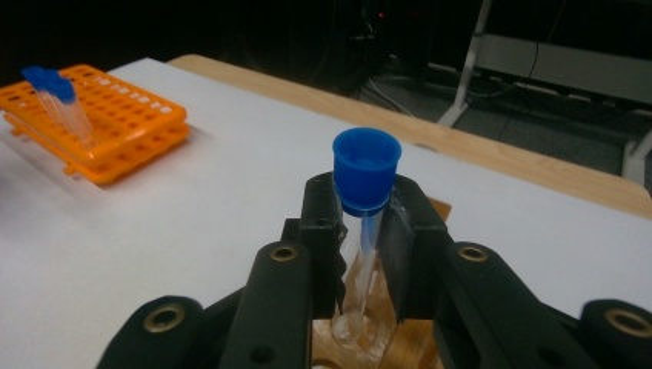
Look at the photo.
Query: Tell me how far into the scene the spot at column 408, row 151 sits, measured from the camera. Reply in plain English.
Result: Its depth is about 407 mm.
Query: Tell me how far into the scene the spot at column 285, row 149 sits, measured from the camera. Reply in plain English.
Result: Its depth is about 412 mm.
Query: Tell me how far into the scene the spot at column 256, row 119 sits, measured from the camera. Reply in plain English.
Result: Its depth is about 467 mm.
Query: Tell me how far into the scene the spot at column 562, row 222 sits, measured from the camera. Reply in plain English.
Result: Its depth is about 320 mm.
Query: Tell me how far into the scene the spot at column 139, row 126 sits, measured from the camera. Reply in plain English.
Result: Its depth is about 365 mm.
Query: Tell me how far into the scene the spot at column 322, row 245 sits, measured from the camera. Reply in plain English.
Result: Its depth is about 75 mm.
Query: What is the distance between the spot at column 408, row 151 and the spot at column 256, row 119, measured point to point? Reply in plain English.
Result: Approximately 213 mm.
